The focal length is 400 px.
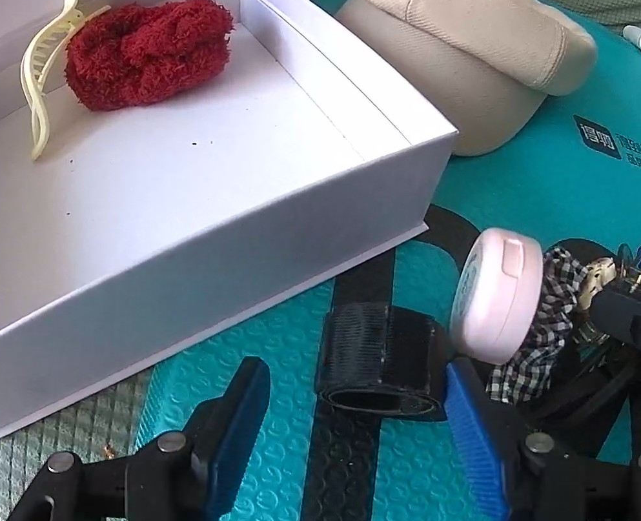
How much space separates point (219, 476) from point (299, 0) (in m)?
0.243

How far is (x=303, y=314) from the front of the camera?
0.176 meters

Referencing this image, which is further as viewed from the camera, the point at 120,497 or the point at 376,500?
the point at 376,500

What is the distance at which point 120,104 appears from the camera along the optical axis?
0.228m

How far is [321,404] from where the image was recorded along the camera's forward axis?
15.7 cm

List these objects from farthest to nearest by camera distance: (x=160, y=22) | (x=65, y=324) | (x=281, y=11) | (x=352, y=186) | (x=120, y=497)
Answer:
(x=281, y=11) → (x=160, y=22) → (x=352, y=186) → (x=65, y=324) → (x=120, y=497)

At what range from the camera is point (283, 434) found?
0.149 m

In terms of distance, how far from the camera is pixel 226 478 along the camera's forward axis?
7.6 cm

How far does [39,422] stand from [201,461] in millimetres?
133

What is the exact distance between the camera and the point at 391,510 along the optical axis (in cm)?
13.6

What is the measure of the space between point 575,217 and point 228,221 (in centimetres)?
22.0

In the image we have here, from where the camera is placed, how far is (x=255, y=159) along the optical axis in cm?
21.5

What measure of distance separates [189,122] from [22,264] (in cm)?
13.2

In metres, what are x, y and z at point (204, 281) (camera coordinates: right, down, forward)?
(-0.041, 0.007, 0.135)

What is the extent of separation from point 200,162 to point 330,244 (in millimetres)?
101

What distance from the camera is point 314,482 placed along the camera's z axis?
14.0 cm

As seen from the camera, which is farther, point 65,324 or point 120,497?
point 65,324

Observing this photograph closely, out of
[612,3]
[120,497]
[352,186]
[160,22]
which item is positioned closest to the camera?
[120,497]

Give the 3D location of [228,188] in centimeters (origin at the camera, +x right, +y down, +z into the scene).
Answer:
(-4.9, -3.8, 20.5)

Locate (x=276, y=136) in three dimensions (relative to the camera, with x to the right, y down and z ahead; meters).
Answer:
(-0.027, -0.072, 0.225)

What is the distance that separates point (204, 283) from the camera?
136 mm

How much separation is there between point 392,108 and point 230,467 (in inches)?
6.32

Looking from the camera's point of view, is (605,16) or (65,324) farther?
(605,16)
